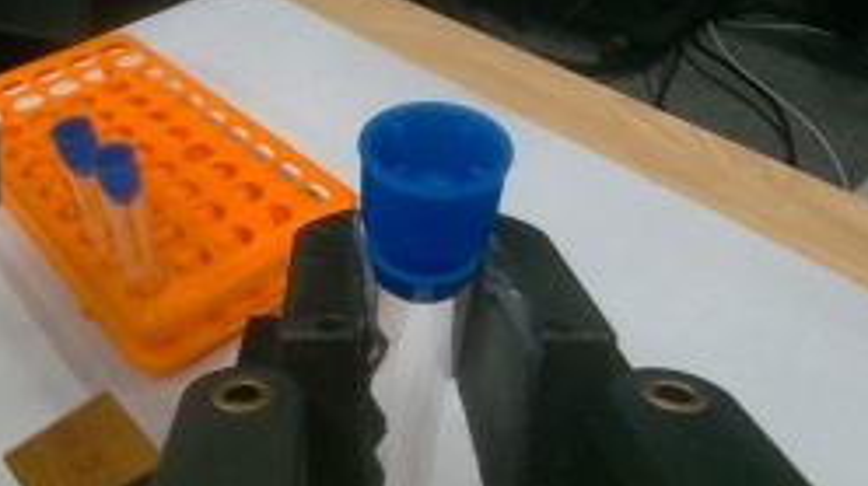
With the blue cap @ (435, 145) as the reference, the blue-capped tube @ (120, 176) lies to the left in the picture.
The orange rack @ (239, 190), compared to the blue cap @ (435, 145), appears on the left side in the image.
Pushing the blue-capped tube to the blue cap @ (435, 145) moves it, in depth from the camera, closer
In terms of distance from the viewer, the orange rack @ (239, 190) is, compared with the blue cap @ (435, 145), farther.
